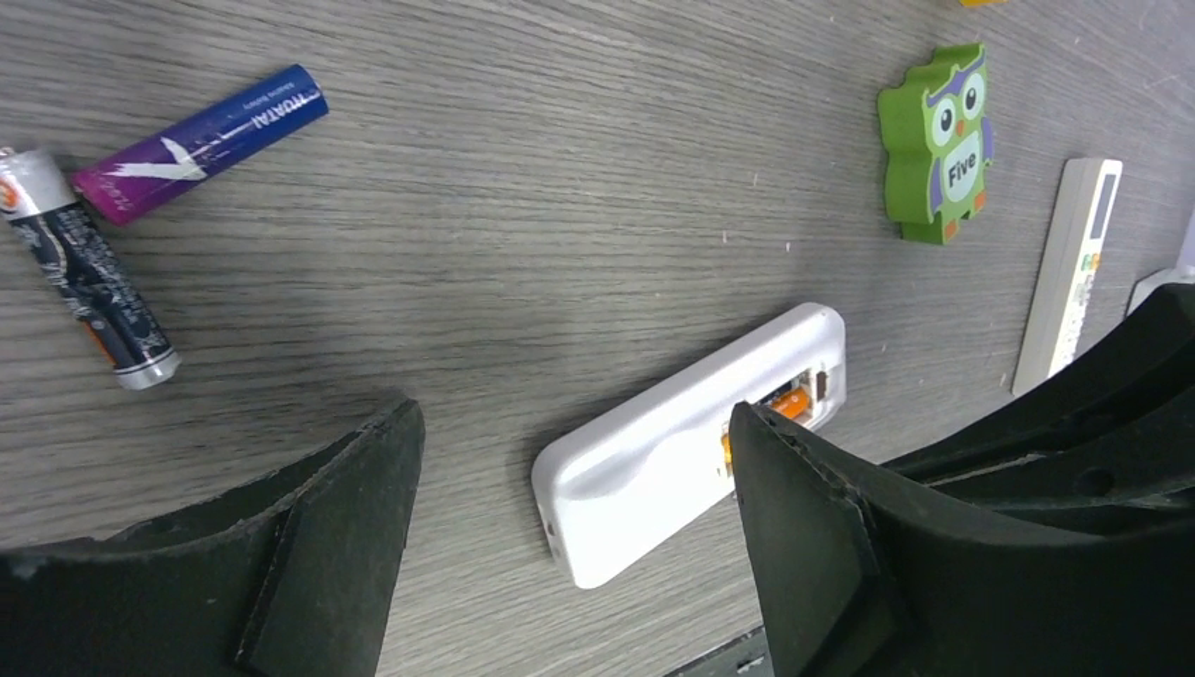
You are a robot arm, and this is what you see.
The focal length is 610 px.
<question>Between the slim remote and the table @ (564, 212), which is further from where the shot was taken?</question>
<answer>slim remote</answer>
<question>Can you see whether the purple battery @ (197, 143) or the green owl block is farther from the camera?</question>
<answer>green owl block</answer>
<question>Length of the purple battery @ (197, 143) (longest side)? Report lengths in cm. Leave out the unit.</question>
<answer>4.3</answer>
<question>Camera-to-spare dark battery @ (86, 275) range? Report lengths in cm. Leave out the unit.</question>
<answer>10.2</answer>
